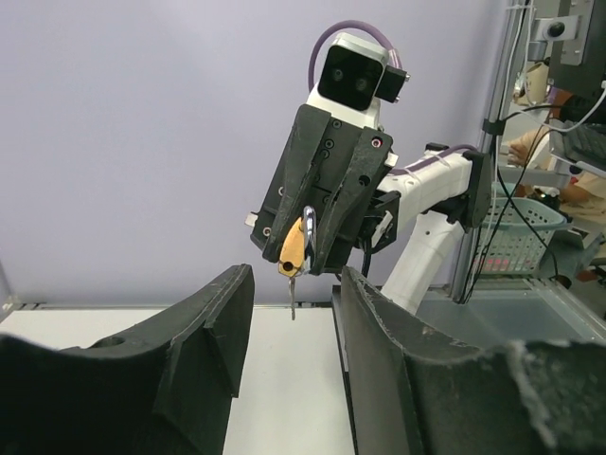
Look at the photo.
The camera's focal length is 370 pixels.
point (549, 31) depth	61.2 centimetres
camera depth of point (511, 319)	80.5 centimetres
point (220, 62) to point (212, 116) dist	9.5 centimetres
